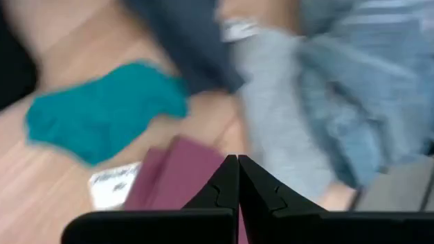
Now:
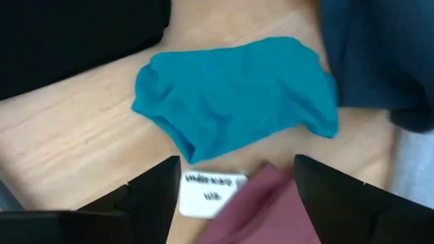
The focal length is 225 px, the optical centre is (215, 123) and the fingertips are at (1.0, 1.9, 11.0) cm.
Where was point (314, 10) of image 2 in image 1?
[156, 36]
